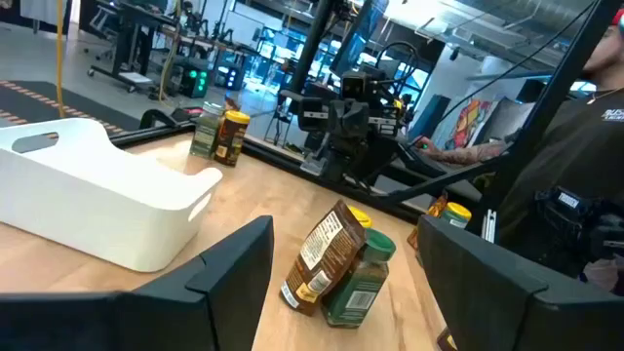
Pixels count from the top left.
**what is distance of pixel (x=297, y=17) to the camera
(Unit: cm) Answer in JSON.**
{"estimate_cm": 423.2}

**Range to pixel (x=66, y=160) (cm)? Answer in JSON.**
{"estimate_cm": 38.8}

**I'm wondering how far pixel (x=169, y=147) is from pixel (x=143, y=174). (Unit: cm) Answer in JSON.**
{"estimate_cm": 21.0}

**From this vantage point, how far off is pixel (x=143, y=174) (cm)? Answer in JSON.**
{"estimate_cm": 41.3}

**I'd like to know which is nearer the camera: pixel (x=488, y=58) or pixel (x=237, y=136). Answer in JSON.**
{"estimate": "pixel (x=237, y=136)"}

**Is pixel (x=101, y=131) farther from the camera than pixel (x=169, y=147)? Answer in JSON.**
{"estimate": false}

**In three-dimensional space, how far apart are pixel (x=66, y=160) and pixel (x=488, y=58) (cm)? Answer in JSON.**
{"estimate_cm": 512.8}

